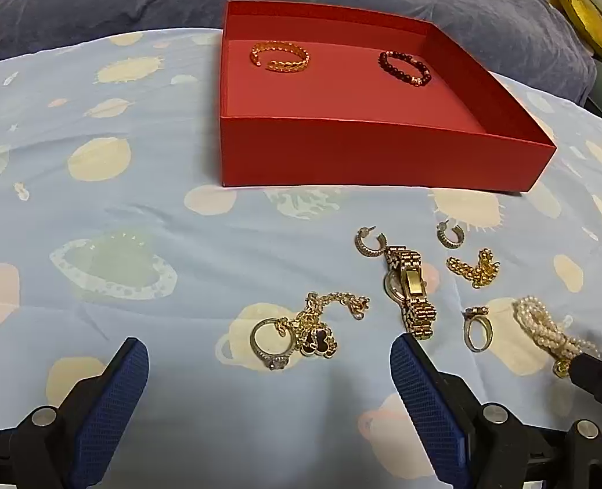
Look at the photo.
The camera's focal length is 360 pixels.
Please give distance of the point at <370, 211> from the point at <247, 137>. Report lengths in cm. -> 8.4
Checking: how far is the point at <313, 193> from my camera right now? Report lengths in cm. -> 21.2
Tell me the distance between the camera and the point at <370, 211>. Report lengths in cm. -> 21.2
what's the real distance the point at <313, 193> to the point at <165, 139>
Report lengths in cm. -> 10.8
